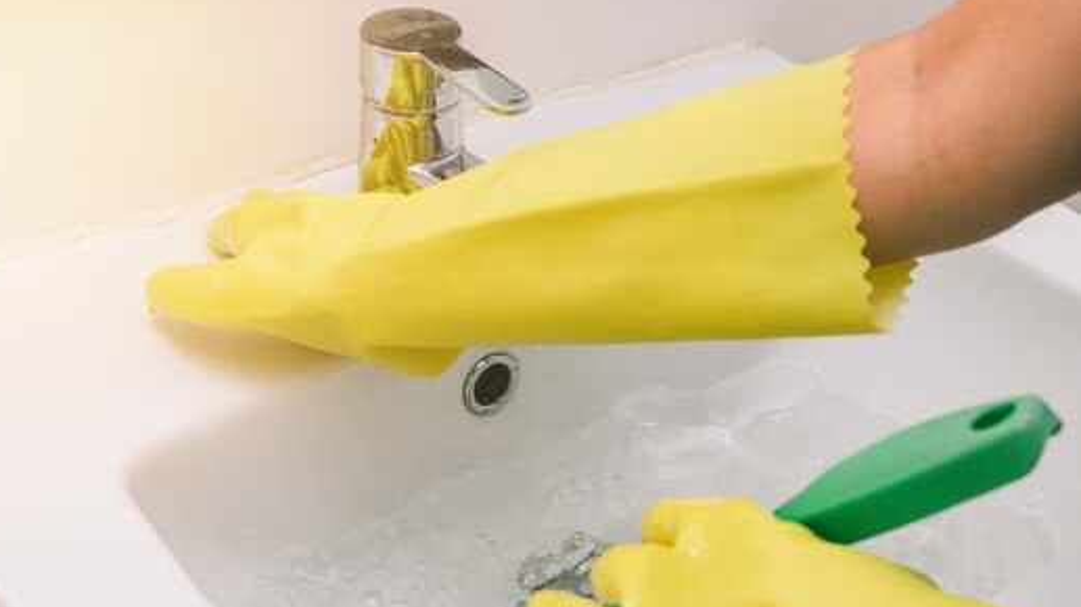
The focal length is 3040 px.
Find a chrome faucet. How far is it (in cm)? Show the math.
Position in the image: (421, 99)
Opposite edges: (408, 189), (433, 11)
Apparent size = sqrt((433 - 408)**2 + (189 - 11)**2) = 180 px
Actual size ~ 8.3 cm
Depth = focal length * actual size / apparent size = 3040 * 8.3 / 180 = 140.2 cm
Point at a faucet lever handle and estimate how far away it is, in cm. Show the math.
Position in the image: (435, 55)
Opposite edges: (360, 28), (530, 99)
Apparent size = sqrt((530 - 360)**2 + (99 - 28)**2) = 184 px
Actual size ~ 8.4 cm
Depth = focal length * actual size / apparent size = 3040 * 8.4 / 184 = 138.8 cm
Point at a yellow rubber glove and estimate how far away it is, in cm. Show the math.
Position in the image: (569, 239)
Opposite edges: (149, 296), (852, 201)
Apparent size = sqrt((852 - 149)**2 + (296 - 201)**2) = 709 px
Actual size ~ 30.6 cm
Depth = focal length * actual size / apparent size = 3040 * 30.6 / 709 = 131.2 cm
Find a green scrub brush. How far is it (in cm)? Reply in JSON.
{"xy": [862, 509], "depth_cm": 118.6}
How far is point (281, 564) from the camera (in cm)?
140.9
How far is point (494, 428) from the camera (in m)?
1.490
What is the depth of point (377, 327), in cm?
136.4
